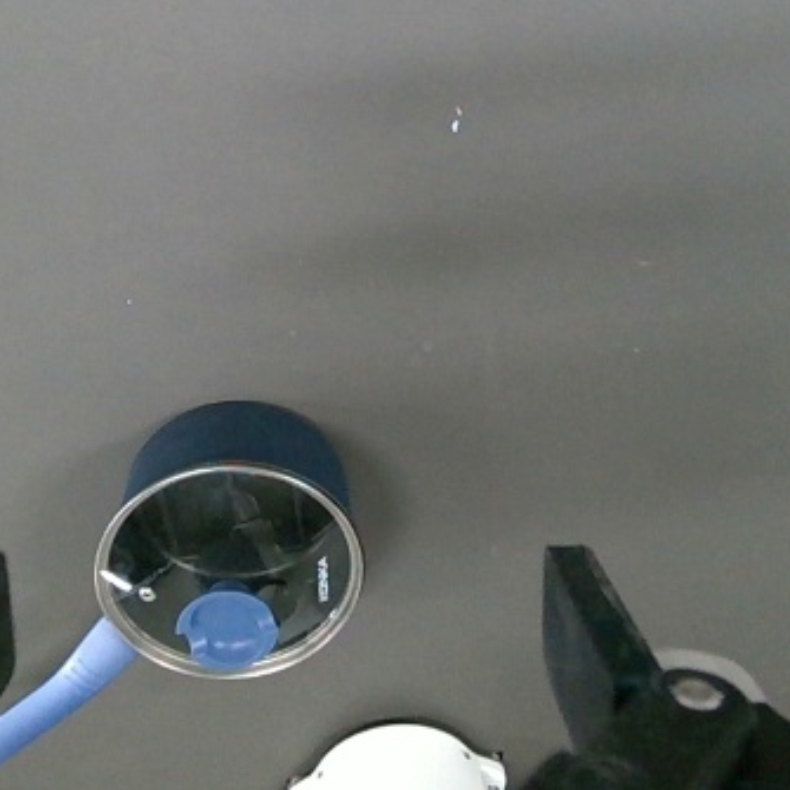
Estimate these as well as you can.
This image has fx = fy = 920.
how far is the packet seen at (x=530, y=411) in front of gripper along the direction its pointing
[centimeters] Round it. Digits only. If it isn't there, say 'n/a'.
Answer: n/a
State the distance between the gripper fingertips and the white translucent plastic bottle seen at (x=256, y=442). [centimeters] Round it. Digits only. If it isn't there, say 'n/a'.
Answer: n/a
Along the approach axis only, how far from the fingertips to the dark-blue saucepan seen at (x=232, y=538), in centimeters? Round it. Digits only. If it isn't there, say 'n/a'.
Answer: 42
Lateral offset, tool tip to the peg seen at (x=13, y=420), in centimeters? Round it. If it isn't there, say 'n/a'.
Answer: n/a
